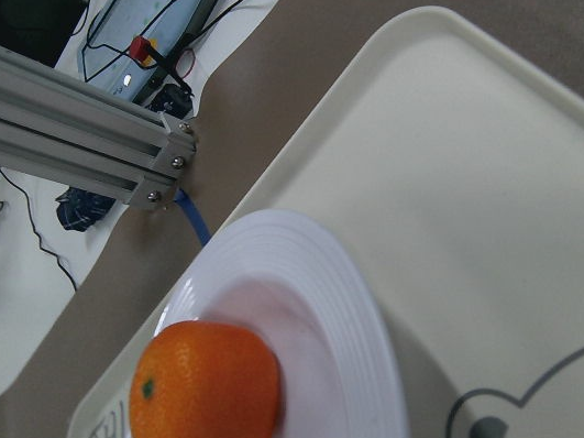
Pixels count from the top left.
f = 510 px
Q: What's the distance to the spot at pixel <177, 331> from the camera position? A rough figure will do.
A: roughly 21 cm
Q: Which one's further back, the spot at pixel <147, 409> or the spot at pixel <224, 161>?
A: the spot at pixel <224, 161>
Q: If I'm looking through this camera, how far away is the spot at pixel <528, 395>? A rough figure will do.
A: roughly 18 cm
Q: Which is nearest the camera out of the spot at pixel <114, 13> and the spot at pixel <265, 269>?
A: the spot at pixel <265, 269>
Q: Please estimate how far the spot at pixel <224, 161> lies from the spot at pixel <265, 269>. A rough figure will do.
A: roughly 15 cm
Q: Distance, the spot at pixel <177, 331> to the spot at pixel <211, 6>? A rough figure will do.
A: roughly 49 cm
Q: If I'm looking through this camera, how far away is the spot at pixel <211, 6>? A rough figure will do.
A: roughly 60 cm
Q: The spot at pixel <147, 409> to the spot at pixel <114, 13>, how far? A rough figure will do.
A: roughly 70 cm
